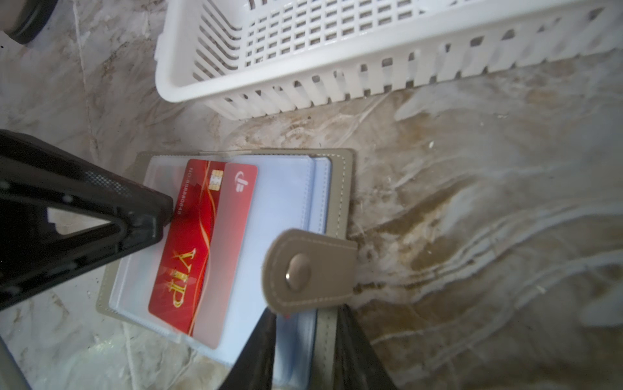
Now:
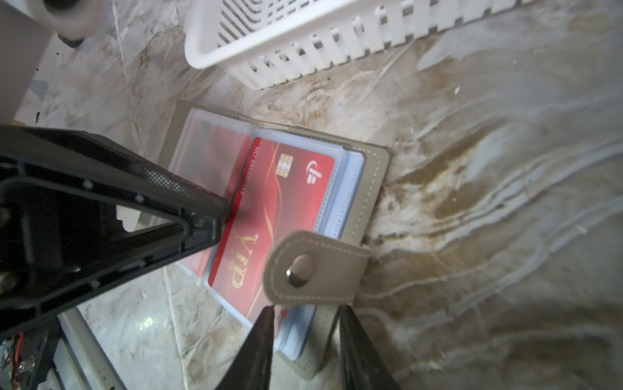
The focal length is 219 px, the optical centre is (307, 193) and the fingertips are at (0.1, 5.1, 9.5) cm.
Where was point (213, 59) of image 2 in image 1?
[186, 95]
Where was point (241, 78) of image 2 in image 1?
[217, 109]
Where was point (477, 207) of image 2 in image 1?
[450, 261]
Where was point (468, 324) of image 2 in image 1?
[443, 380]
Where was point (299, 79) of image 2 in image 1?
[278, 114]
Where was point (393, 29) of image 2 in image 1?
[372, 78]
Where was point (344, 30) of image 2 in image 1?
[326, 77]
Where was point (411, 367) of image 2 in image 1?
out of view
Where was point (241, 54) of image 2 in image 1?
[218, 93]
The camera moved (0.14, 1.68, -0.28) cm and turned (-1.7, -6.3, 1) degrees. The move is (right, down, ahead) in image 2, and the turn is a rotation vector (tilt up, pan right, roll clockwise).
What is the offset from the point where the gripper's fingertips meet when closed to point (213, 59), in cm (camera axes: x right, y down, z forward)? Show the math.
Match in image 1: (186, 95)
Lens distortion: small
With the camera's turn undone = (186, 95) rotated by (1.7, 6.3, -1) degrees = (213, 94)
Parallax in y = 94 - 59 = 35 px
Pixels from centre = 94 - 193 = -99 px
Depth = (focal length * move down - pixels from centre * move ahead) / parallax = (219 * 1.68 - (-99) * (-0.28)) / 35 = (367.92 - 27.72) / 35 = 340.2 / 35 = 9.7 cm
Right of the camera: about -4.2 cm
Down from the camera: about -5.6 cm
Offset = (right, down, depth) - fingertips = (-4.2, -5.6, 9.7) - (0.1, 5.1, 9.5) = (-4.3, -10.7, 0.2) cm
Would the fingertips close on that exact spot? no
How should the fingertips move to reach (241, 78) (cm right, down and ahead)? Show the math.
Match in image 1: (217, 109)
Lens distortion: small, but non-square pixels can throw off triangulation
Depth by eye: about 13.2 cm
Right of the camera: about -4.0 cm
Down from the camera: about -6.5 cm
Offset = (right, down, depth) - fingertips = (-4.0, -6.5, 13.2) - (0.1, 5.1, 9.5) = (-4.1, -11.6, 3.7) cm
Would the fingertips close on that exact spot? no
